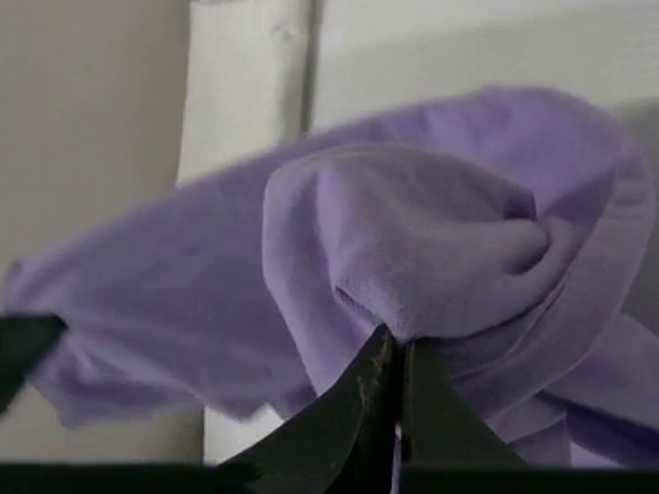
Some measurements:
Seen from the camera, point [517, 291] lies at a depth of 14.7 cm.
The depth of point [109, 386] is 42.3 cm.
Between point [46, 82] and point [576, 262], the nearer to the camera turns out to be point [576, 262].
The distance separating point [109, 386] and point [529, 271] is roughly 32.6 cm.
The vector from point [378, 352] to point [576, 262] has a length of 5.6 cm.
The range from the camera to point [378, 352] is 12.7 cm.
